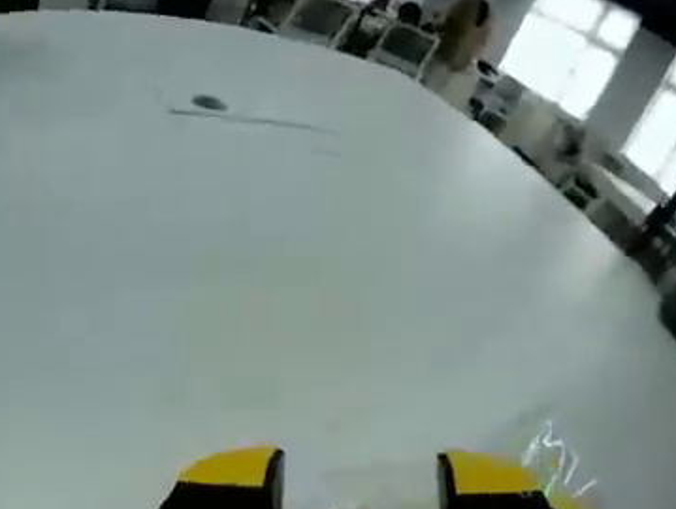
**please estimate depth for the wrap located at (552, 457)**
7.5 inches

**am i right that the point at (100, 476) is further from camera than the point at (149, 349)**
no

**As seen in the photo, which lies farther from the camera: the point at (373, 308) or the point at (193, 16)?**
the point at (193, 16)

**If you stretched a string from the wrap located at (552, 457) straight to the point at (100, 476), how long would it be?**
9.2 inches

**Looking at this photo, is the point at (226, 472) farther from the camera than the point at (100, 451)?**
no

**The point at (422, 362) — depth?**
8.6 inches

